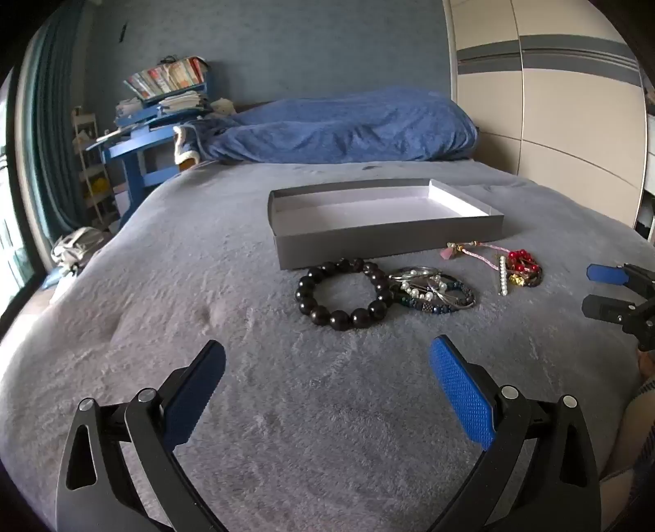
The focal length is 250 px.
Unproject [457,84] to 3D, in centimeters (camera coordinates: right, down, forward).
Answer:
(110.7, -158.7, 150.5)

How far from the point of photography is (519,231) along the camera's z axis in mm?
314

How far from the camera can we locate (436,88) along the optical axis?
155.1cm

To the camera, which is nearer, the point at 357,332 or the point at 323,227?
the point at 357,332

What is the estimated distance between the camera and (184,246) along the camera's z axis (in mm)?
303

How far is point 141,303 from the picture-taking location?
20.5 centimetres

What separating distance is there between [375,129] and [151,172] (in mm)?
1656

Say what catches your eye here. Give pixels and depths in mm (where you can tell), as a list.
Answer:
- empty grey box (385,235): 243 mm
- white pearl strand (503,273)
- rumpled blue duvet (348,127): 976 mm
- black bead bracelet (342,293)

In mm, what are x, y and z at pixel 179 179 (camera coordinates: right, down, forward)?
(-450, -277, 637)

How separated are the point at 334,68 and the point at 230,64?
760 mm

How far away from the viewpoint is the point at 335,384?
0.14m

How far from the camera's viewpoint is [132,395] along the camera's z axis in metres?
0.12

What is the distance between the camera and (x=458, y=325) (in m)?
0.17

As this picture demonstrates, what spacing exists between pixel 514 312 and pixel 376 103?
49.62 inches

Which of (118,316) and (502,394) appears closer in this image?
(502,394)

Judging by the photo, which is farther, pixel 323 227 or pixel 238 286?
pixel 323 227

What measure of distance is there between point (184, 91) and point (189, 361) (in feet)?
6.00

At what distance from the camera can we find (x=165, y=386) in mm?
69
